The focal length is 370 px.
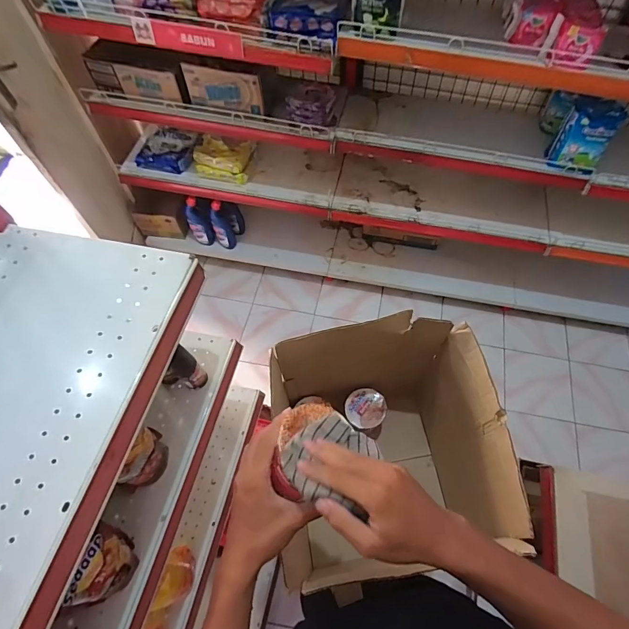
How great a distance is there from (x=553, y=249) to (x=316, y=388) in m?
1.11

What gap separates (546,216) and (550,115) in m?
0.37

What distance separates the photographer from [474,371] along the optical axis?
0.69m

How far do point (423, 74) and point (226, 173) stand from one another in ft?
2.66

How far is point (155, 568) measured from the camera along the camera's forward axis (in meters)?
0.55

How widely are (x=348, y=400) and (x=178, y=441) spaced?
17.52 inches

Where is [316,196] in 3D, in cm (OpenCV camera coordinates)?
(1.9, -44.0, 150.1)

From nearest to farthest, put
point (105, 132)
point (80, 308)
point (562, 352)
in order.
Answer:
point (80, 308) < point (562, 352) < point (105, 132)

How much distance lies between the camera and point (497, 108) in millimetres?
1439

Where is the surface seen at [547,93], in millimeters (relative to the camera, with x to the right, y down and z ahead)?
(815, -756, 1315)

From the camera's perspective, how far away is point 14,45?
1.22 metres

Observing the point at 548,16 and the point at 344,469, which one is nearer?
the point at 344,469

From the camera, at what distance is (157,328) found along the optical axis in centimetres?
48.5

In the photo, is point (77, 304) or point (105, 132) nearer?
point (77, 304)

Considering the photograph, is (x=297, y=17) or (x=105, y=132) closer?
(x=297, y=17)

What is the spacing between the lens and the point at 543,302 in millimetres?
1641

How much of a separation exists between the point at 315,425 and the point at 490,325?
1.52m

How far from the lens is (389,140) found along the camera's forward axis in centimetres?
129.1

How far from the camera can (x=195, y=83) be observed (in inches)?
51.88

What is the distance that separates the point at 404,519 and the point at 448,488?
69.5cm

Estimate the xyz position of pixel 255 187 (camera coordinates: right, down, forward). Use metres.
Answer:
(-0.216, -0.479, 1.553)

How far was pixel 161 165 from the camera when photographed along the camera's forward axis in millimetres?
1616

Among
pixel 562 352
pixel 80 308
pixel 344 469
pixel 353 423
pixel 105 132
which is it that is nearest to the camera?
pixel 344 469
